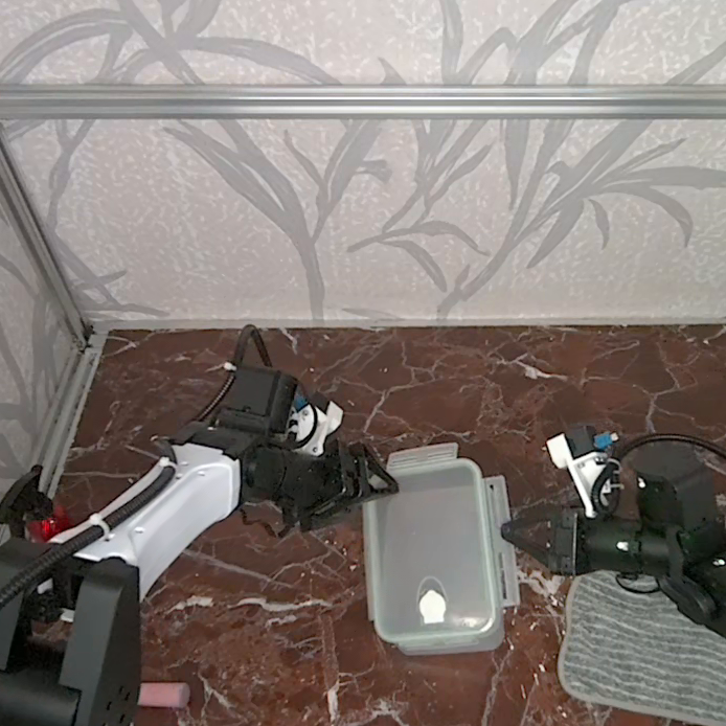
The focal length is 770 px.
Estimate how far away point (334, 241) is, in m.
1.151
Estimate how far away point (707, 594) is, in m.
0.644
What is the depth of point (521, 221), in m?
1.128
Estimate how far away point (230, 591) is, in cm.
94.4
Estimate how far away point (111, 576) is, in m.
0.475
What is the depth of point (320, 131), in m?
1.012
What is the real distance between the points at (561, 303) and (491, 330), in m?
0.123
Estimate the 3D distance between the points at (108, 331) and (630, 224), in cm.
83.3
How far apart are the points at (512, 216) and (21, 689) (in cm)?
87.7
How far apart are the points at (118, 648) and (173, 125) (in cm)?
74.0
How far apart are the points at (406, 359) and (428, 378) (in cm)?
5.2
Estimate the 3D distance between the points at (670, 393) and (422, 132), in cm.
52.5
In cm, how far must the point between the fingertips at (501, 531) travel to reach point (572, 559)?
11.0
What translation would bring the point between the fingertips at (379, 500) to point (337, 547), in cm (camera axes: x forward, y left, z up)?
9.2, 5.8, -7.3
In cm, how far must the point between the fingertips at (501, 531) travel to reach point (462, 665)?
17.9
